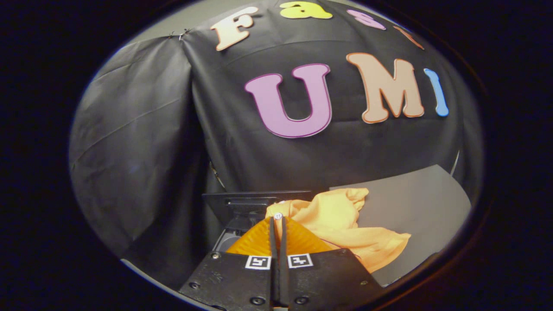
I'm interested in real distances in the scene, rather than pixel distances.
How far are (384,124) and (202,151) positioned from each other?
77.8cm

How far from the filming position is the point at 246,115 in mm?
524

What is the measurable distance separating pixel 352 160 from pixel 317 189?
20.5cm

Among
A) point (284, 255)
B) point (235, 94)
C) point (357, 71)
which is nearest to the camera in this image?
point (284, 255)

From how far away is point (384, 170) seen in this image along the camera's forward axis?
48.3 cm

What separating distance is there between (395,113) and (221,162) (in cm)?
77.4

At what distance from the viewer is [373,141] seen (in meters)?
0.442

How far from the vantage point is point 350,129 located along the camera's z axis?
445mm

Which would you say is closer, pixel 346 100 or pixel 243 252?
pixel 243 252

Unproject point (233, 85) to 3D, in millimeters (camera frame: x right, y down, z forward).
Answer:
(-186, -348, 469)

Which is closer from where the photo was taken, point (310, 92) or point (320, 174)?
point (310, 92)

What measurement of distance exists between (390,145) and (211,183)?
2.634 feet

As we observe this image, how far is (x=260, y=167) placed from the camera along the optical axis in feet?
1.986

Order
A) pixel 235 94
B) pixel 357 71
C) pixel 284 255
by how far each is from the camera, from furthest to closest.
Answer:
pixel 235 94 > pixel 357 71 > pixel 284 255

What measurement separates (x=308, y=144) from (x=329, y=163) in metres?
0.120

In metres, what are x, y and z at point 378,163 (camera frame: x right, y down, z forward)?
(0.400, 0.013, 0.478)

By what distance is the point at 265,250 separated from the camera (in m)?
0.078

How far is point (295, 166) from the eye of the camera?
562mm

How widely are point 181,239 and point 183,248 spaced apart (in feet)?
0.151

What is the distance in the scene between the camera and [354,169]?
1.671ft

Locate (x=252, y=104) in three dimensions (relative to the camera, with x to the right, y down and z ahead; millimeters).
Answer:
(-105, -247, 495)

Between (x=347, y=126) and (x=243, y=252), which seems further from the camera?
(x=347, y=126)

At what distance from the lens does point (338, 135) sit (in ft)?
1.528
